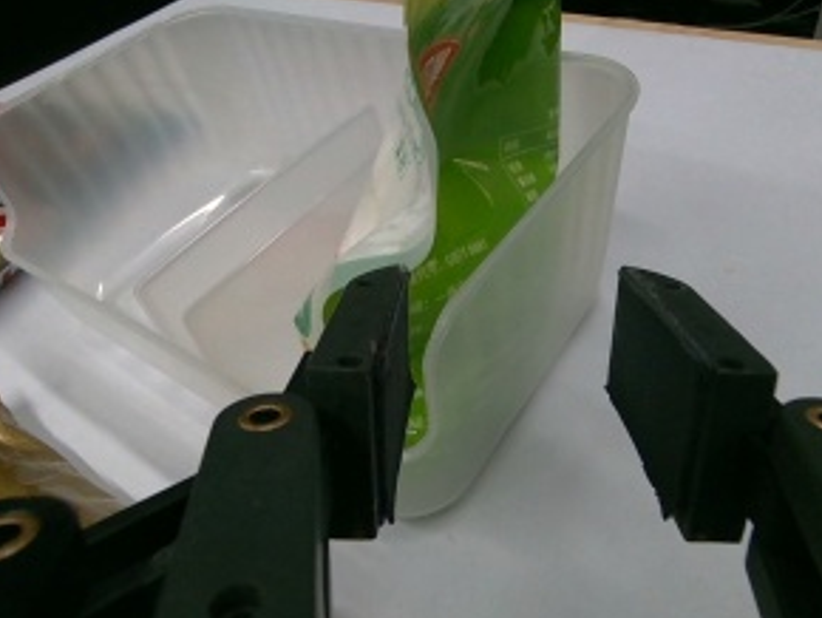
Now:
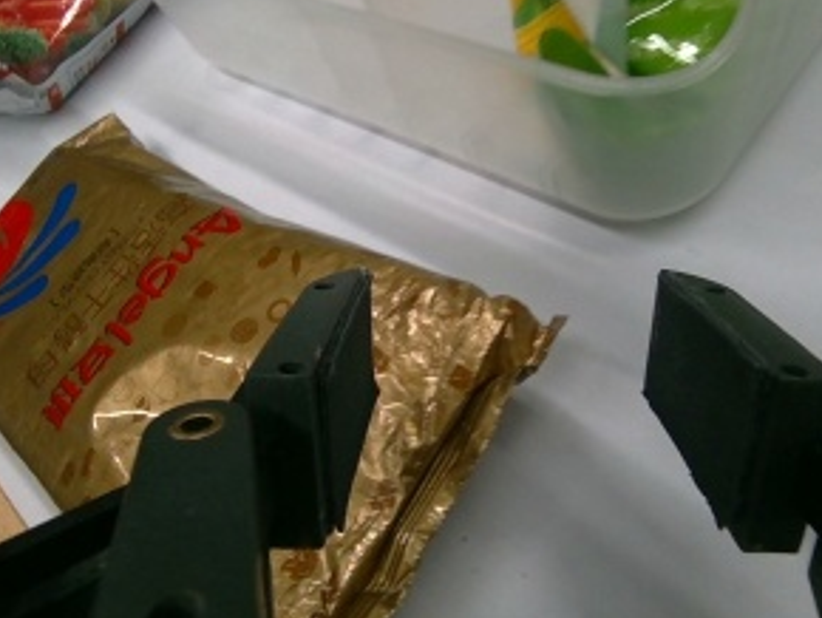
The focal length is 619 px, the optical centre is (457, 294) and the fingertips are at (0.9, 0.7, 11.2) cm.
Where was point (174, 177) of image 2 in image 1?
[37, 460]
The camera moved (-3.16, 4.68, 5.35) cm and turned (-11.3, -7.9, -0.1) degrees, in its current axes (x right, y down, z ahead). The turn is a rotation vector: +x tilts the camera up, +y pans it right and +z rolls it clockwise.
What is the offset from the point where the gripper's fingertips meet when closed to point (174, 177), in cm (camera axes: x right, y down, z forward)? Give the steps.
Match in image 1: (37, 460)
Lens distortion: small
Without the rotation = (37, 460) rotated by (11.3, 7.9, 0.1) degrees = (162, 326)
Disparity in y = 326 - 177 = 149 px
Pixels from centre = 326 - 294 = 32 px
Depth = (focal length * move down - pixels from centre * move ahead) / disparity = (619 * 4.68 - 32 * 5.35) / 149 = (2896.92 - 171.2) / 149 = 2725.72 / 149 = 18.3 cm
Right of the camera = (x - centre x) * depth / focal length = (174 - 457) * 18.3 / 619 = -8.4 cm
Down from the camera = (y - centre y) * depth / focal length = (177 - 294) * 18.3 / 619 = -3.5 cm
Offset = (right, down, depth) - fingertips = (-8.4, -3.5, 18.3) - (0.9, 0.7, 11.2) = (-9.3, -4.2, 7.1) cm
Would closing now pinch that exact spot? no
